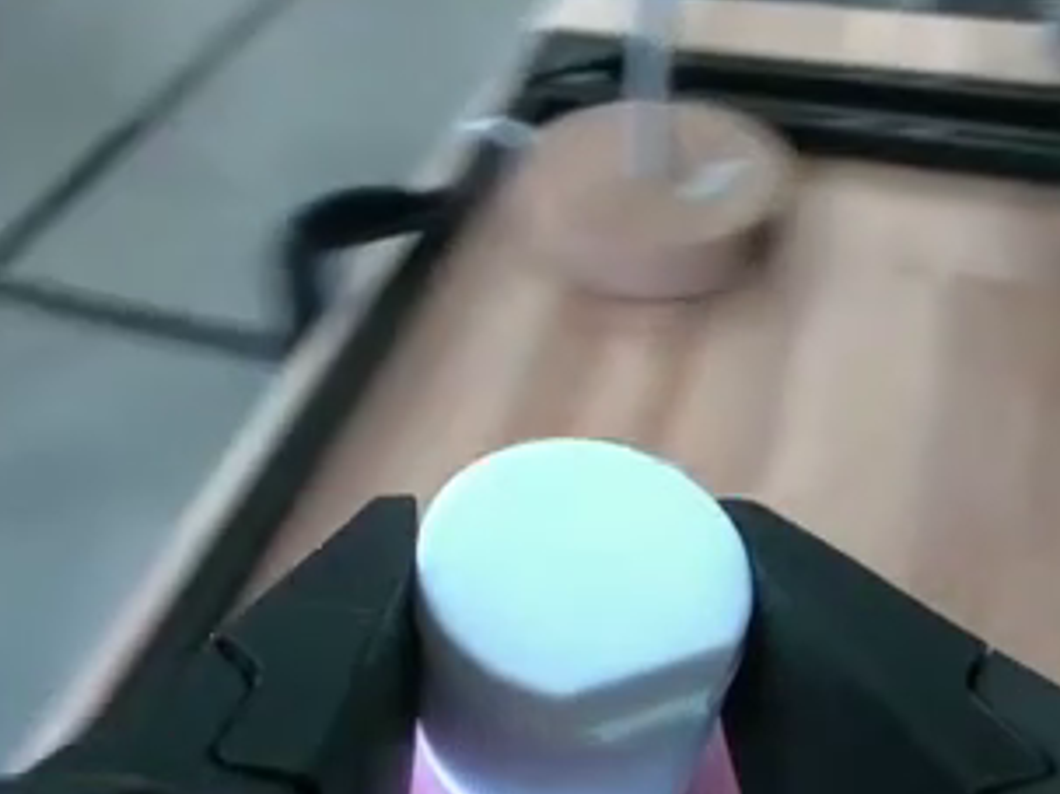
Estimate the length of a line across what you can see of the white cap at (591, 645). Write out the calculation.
True size ≈ 2.4 cm
Opposite edges: (428, 645), (739, 645)
Size in the image = 739 − 428 = 311 px
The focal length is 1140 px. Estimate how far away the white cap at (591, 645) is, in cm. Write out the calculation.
Distance from the camera = focal length × true size ÷ size in the image = 1140 × 2.4 ÷ 311 = 8.8 cm
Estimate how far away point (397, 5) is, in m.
2.82
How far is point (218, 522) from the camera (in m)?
0.47
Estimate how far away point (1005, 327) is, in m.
0.53
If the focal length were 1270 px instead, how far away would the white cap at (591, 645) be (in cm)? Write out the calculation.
Distance from the camera = focal length × true size ÷ size in the image = 1270 × 2.4 ÷ 311 = 9.8 cm
